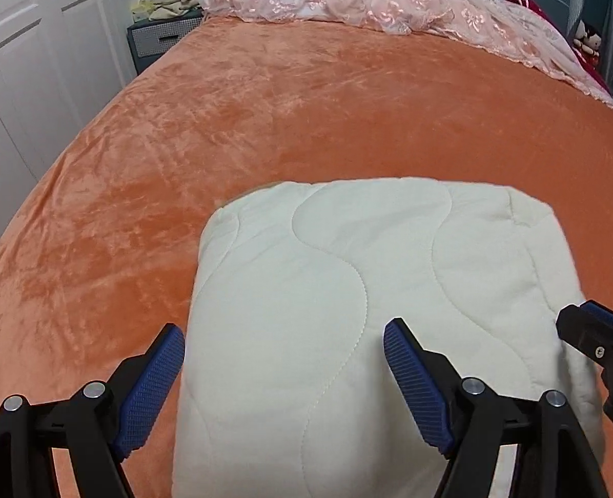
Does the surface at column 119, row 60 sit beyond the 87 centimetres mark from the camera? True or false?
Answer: True.
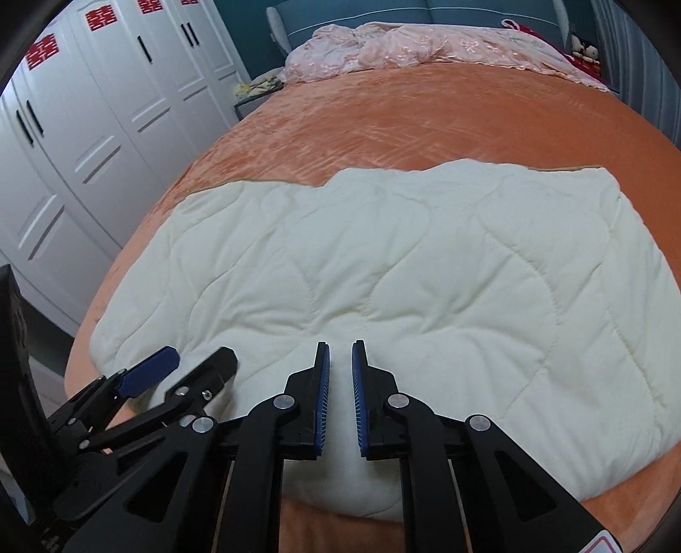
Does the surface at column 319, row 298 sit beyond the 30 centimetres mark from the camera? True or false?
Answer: False.
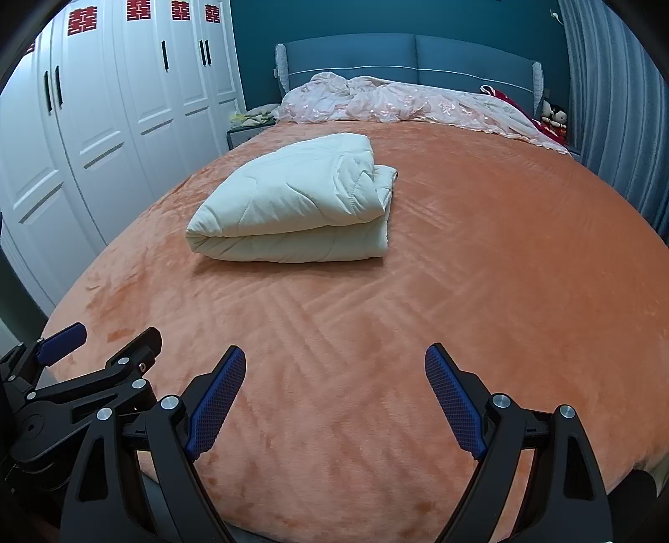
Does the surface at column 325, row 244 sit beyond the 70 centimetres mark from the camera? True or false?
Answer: False.
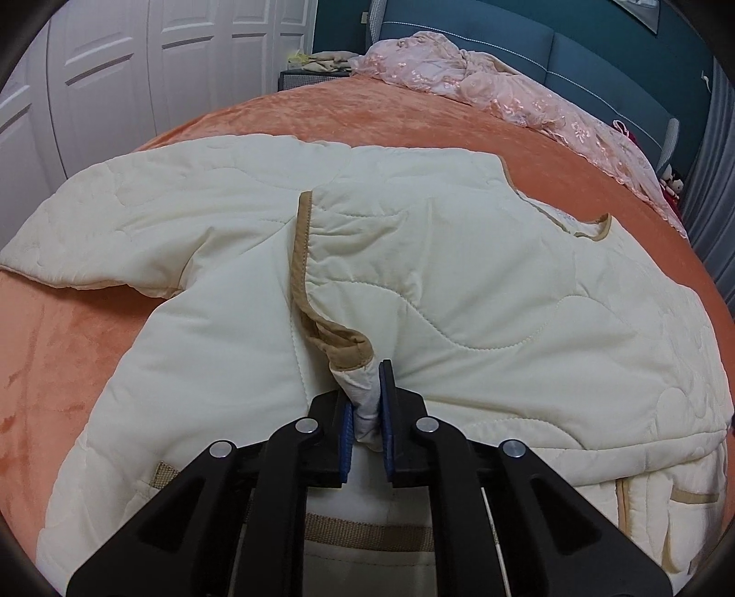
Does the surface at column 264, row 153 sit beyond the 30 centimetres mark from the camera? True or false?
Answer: False.
